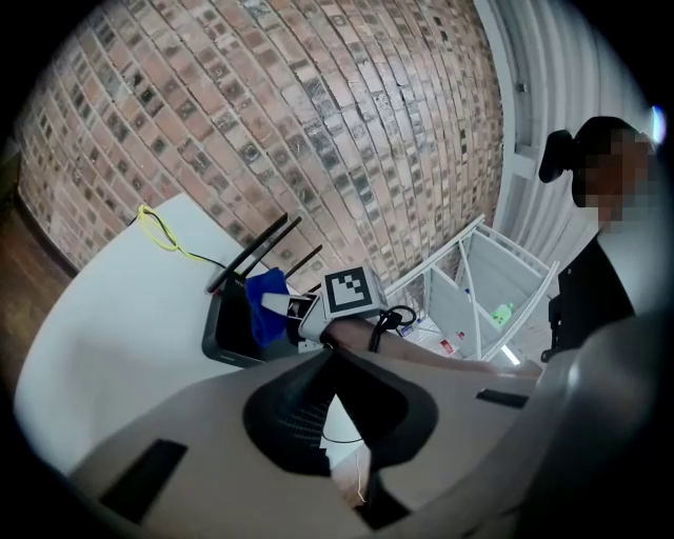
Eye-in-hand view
Question: Work out how far the cloth at (266, 325) is from the camera's viewpoint.
Answer: 0.238 m.

Question: For this image, determine the depth of the router at (223, 328).
Answer: 0.210 m.

Question: What's the distance from my viewpoint to point (445, 204)?
Answer: 0.758 m.

Question: Tell me the distance between the camera and point (345, 153).
Answer: 0.448 m.

Question: I'd like to know which is nearer the camera: point (326, 292) or point (297, 182).
Answer: Point (326, 292).

Question: Tell me which of point (221, 291) and point (479, 302) sits nearer to the lens.
Answer: Point (221, 291).

